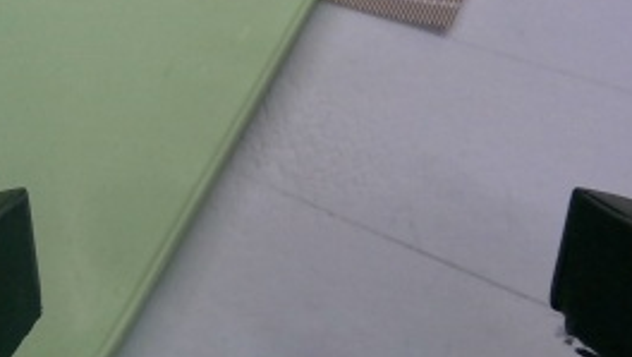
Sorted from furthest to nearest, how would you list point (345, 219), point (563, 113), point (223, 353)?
point (563, 113)
point (345, 219)
point (223, 353)

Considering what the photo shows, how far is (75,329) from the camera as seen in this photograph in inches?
6.58

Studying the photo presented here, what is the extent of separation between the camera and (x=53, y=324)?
168 mm

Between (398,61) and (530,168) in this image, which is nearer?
(530,168)

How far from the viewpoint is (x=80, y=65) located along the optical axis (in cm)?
21.8

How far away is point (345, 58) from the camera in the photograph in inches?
8.66

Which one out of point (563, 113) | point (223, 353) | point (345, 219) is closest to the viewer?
point (223, 353)

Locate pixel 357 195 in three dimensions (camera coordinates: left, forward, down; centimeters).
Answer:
(-1.4, 19.2, 0.6)

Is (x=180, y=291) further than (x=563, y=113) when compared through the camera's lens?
No

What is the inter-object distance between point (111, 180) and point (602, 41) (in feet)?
0.663

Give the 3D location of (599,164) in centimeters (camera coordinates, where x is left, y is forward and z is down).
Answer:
(-9.9, 19.8, -0.5)

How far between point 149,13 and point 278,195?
0.110 m

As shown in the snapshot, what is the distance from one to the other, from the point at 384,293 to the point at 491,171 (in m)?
0.061

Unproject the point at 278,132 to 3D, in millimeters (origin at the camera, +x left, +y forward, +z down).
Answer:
(15, 204, -18)

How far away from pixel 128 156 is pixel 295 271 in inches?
3.15

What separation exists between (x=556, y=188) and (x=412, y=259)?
0.190 ft

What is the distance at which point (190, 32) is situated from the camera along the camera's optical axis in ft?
0.737

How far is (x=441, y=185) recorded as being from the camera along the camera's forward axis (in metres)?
0.194

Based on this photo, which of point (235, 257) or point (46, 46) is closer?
point (235, 257)

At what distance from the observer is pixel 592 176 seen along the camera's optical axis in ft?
0.644

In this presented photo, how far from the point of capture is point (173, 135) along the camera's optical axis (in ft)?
0.661

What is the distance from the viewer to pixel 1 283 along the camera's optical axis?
7.2cm
